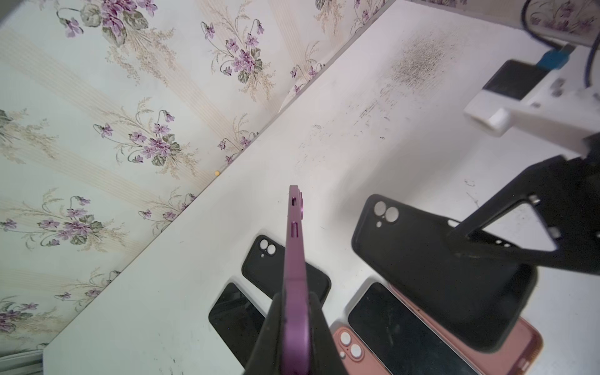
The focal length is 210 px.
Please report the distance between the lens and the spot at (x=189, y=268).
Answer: It's 0.421 m away.
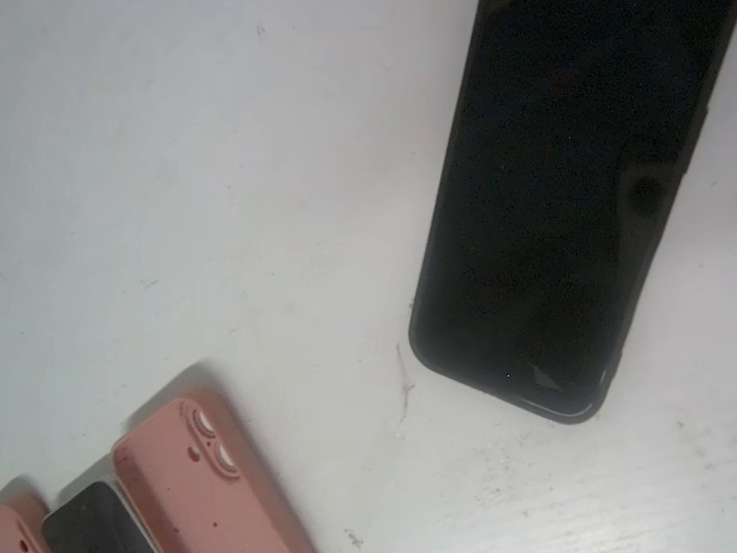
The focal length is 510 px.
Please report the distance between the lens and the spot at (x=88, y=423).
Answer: It's 0.287 m away.
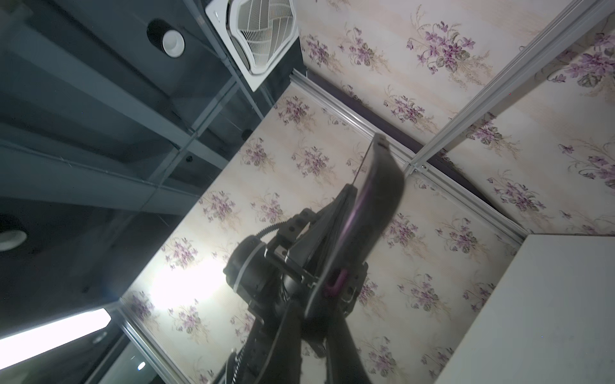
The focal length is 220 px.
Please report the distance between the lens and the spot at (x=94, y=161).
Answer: It's 2.052 m away.
